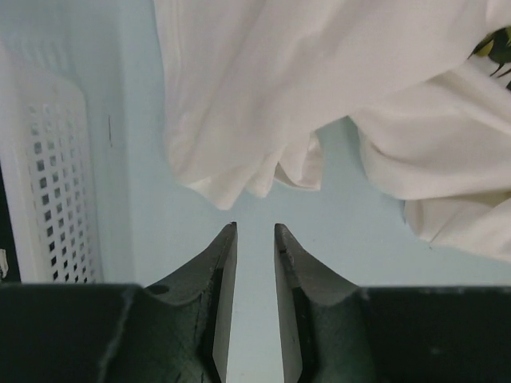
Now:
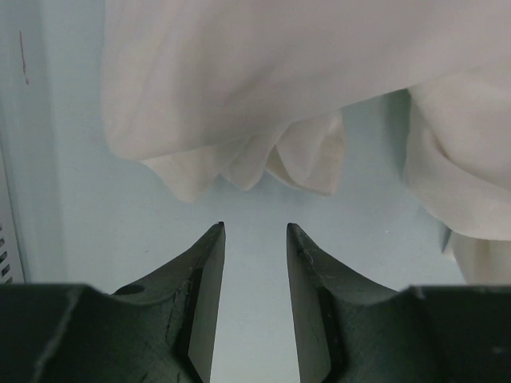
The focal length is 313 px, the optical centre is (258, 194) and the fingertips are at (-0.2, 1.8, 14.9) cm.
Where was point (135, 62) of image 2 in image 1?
[186, 125]
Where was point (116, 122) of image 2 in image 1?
[178, 160]
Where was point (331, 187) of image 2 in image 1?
[317, 185]
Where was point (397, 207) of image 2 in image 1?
[365, 194]
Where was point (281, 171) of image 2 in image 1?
[285, 179]
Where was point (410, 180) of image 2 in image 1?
[366, 172]
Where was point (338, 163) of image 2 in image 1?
[320, 168]
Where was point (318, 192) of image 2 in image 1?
[310, 189]
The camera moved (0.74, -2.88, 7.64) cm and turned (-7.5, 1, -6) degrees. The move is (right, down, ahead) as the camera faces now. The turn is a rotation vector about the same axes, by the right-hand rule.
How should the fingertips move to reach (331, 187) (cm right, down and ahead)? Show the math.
In image 1: (317, 185)
Lens distortion: small
Without the rotation = (317, 185) rotated by (7.5, -1, 6) degrees = (315, 150)
Disparity in y = 150 − 187 = -37 px
Pixels from centre = 150 − 194 = -44 px
Depth = (focal length × move down − pixels from centre × move ahead) / disparity = (313 × (-2.88) − (-44) × 7.64) / (-37) = (-901.44 − (-336.16)) / (-37) = -565.28 / (-37) = 15.3 cm
Right of the camera = (x − centre x) × depth / focal length = (331 − 258) × 15.3 / 313 = 3.6 cm
Down from the camera = (y − centre y) × depth / focal length = (187 − 194) × 15.3 / 313 = -0.3 cm
Offset = (right, down, depth) − fingertips = (3.6, -0.3, 15.3) − (-0.2, 1.8, 14.9) = (3.8, -2.1, 0.4) cm
Between the fingers? no
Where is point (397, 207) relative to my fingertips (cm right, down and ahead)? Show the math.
In image 1: (365, 194)
Lens distortion: small
Without the rotation = (365, 194) rotated by (7.5, -1, 6) degrees = (361, 164)
Disparity in y = 164 − 207 = -43 px
Pixels from centre = 164 − 194 = -30 px
Depth = (focal length × move down − pixels from centre × move ahead) / disparity = (313 × (-2.88) − (-30) × 7.64) / (-43) = (-901.44 − (-229.2)) / (-43) = -672.24 / (-43) = 15.6 cm
Right of the camera = (x − centre x) × depth / focal length = (397 − 258) × 15.6 / 313 = 6.9 cm
Down from the camera = (y − centre y) × depth / focal length = (207 − 194) × 15.6 / 313 = 0.6 cm
Offset = (right, down, depth) − fingertips = (6.9, 0.6, 15.6) − (-0.2, 1.8, 14.9) = (7.1, -1.2, 0.7) cm
Between the fingers? no
